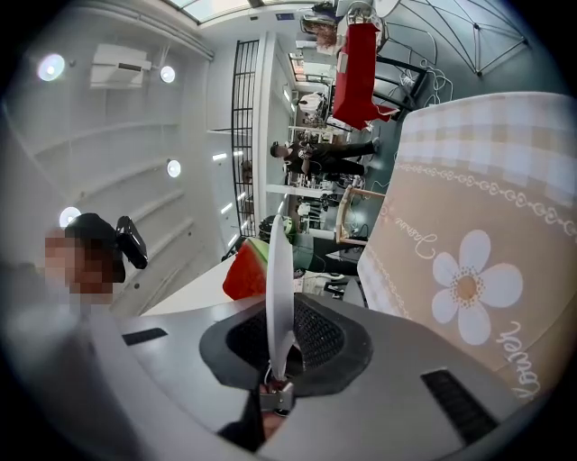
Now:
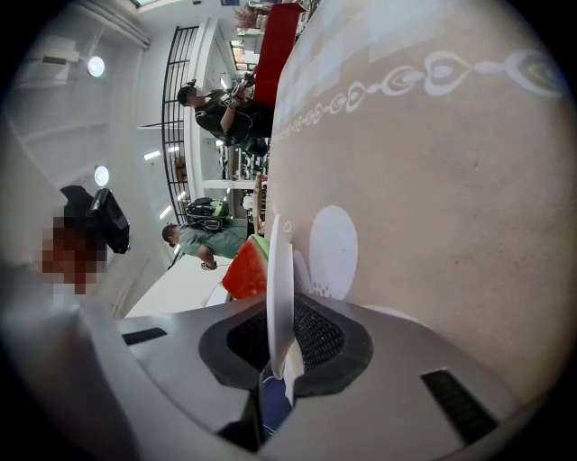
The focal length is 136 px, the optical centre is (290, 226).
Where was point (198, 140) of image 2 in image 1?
[265, 148]
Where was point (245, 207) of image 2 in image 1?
[300, 213]
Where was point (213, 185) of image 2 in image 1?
[274, 190]
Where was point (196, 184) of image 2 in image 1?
[259, 186]
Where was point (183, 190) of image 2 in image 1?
[246, 191]
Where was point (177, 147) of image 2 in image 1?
[243, 151]
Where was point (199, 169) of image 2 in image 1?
[264, 174]
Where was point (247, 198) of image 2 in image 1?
[303, 206]
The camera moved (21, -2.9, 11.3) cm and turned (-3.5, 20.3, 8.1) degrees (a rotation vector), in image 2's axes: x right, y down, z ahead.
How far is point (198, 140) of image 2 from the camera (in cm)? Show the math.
Same point in image 1: (265, 148)
Lens distortion: too large to triangulate
Estimated depth: about 313.5 cm
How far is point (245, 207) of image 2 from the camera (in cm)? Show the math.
Same point in image 1: (300, 213)
Lens distortion: small
With the camera's turn undone = (300, 213) rotated by (3.5, -20.3, -8.1) degrees = (248, 206)
Disparity in x = 248 - 245 = 3 px, too small to triangulate
Estimated depth: about 792.5 cm
